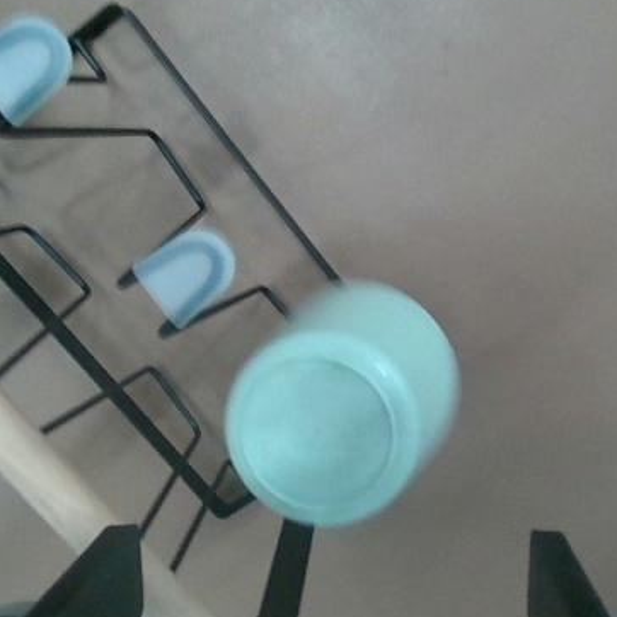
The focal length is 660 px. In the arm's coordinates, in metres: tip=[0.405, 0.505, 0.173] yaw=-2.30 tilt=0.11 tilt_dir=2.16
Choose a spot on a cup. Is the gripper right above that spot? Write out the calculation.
Cup: pixel (341, 425)
Spot straight below the gripper: (351, 471)
Error right in the picture ≈ -0.003 m
Error up in the picture ≈ 0.014 m
Picture right, in the arm's axes = (cos(yaw), sin(yaw)) = (cos(-2.30), sin(-2.30)) = (-0.666, -0.746)
Picture up, in the arm's axes = (-sin(yaw), cos(yaw)) = (0.746, -0.666)
Move = error right · picture right + error up · picture up = -0.003 · (-0.666, -0.746) + 0.014 · (0.746, -0.666) = (0.012, -0.007) m
Target = tip + move = (0.405, 0.505) + (0.012, -0.007) = (0.417, 0.498) m
Distance to move = √(0.012² + (-0.007)²) = 0.014 m
Lined up (within 0.02 m)? 0.014 < 0.02, so yes
